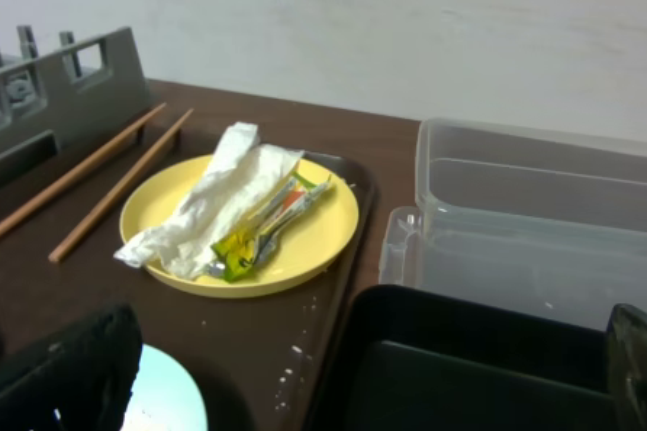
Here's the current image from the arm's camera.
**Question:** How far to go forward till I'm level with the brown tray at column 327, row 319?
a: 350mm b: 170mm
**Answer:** b

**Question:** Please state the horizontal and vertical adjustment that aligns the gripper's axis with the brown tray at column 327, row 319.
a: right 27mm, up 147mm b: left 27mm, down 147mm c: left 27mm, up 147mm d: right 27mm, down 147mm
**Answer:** b

